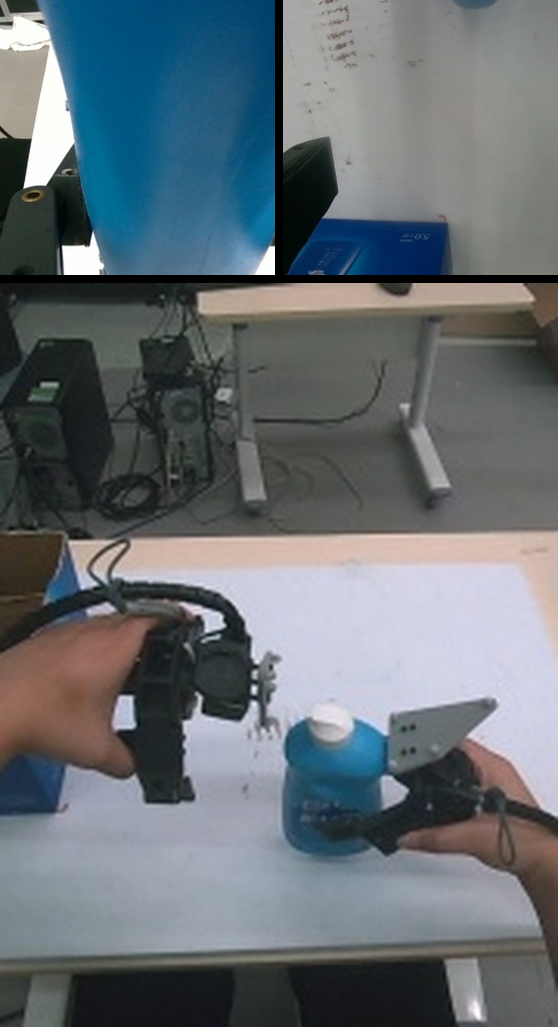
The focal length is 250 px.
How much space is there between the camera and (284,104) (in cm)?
30.5

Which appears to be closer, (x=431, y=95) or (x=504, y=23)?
(x=504, y=23)

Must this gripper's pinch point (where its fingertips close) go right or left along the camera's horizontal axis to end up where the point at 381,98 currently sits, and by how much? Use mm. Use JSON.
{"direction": "left", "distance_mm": 57}

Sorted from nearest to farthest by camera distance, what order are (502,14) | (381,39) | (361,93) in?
(502,14), (381,39), (361,93)

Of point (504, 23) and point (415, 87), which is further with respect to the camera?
point (415, 87)

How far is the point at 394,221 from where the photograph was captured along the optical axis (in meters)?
0.326

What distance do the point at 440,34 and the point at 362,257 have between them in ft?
0.818

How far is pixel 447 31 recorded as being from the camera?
245 mm

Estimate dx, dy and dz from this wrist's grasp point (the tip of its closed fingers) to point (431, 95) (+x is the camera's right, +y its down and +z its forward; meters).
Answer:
(-0.003, -0.052, 0.155)

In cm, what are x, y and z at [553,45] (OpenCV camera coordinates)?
(12.7, -8.8, 23.0)

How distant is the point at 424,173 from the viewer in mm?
298

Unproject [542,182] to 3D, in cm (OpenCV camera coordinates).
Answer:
(13.8, 5.1, 27.4)

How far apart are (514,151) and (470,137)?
52 millimetres

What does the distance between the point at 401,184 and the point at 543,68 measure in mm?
205

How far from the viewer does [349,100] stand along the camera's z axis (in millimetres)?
287

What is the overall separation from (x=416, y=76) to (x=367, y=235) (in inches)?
7.84

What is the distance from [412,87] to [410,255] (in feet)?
0.592

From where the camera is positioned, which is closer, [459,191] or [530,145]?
[530,145]

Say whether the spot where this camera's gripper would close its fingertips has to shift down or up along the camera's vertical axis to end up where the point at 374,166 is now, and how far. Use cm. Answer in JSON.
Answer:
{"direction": "down", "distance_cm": 2.8}

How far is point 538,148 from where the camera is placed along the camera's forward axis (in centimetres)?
26.3

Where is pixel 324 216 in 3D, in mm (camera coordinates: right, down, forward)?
(-131, 108, 346)

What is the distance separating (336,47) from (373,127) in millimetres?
95

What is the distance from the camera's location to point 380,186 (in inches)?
12.42

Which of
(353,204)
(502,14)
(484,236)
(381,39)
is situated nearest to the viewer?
(502,14)

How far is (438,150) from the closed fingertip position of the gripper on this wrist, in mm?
173

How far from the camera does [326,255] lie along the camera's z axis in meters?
0.282

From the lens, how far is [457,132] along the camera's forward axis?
0.274m
